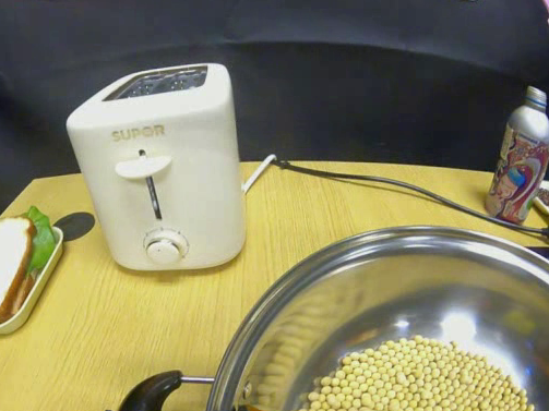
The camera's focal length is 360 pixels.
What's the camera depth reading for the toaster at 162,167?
I'd say 21.9 cm.
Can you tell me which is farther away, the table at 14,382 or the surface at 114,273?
The surface at 114,273, by depth.
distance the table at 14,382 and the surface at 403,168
Roughly 53.6 cm.
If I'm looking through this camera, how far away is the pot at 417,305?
Somewhere near 21.9 cm.
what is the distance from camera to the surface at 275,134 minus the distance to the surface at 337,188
13.5 cm more distance.
